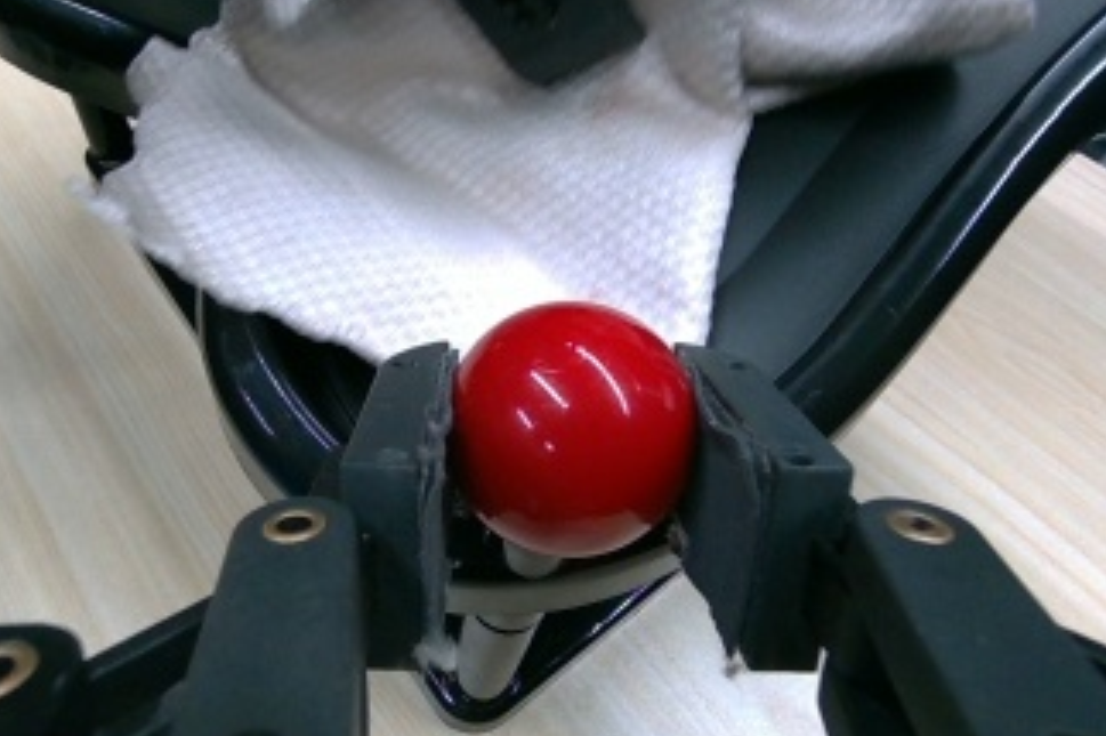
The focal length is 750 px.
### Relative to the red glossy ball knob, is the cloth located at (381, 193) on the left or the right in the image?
left

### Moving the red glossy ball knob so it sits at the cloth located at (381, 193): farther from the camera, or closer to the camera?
farther

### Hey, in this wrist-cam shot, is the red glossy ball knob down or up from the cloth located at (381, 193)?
down

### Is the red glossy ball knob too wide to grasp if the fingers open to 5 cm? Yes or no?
No.

